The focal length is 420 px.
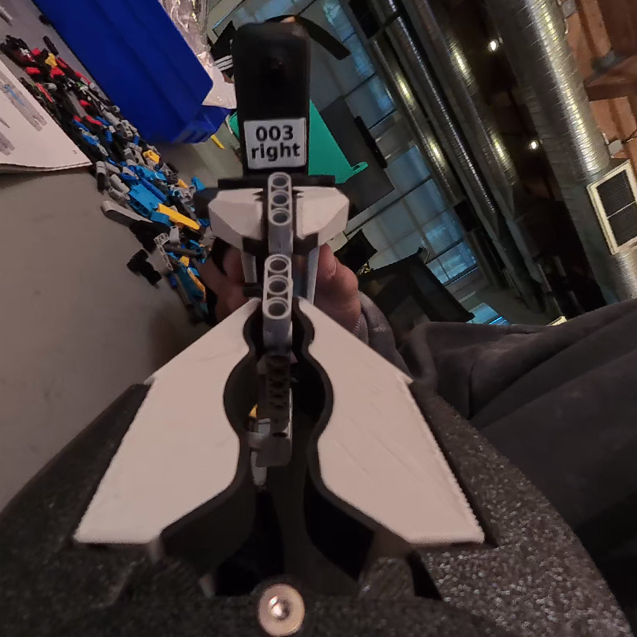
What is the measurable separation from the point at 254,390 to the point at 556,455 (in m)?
0.29

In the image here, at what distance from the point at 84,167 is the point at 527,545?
346mm

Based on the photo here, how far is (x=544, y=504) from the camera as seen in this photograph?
71 millimetres

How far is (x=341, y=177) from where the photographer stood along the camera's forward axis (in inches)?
57.48

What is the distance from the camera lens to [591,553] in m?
0.26

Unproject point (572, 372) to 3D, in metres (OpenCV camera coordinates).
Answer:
(0.204, 0.046, 0.360)

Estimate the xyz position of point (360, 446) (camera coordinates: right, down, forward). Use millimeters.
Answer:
(7, 24, 79)

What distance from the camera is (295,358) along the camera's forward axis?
0.431 feet

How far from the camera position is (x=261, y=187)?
0.24 meters

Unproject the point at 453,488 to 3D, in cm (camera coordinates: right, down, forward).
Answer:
(2.2, 2.9, 7.2)

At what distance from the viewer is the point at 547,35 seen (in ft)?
10.60

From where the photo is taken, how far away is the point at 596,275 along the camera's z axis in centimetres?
421.4

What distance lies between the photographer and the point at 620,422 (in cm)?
30.3

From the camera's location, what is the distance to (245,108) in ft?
0.85
